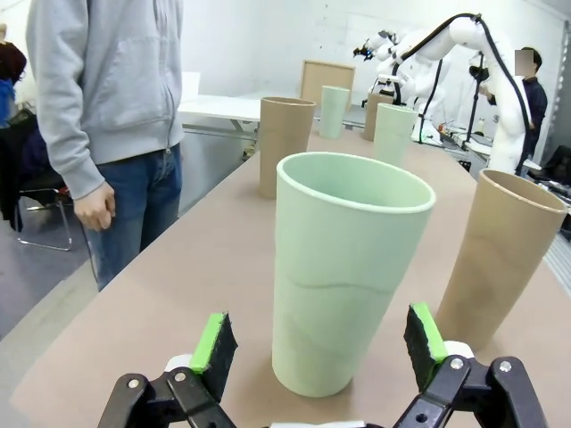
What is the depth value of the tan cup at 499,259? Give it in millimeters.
216 millimeters
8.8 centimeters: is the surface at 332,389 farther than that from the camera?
Yes
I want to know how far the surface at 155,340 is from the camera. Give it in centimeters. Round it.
25 centimeters
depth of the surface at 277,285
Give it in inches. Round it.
8 inches
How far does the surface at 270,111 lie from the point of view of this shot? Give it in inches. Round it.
18 inches
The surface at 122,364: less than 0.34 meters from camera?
Yes
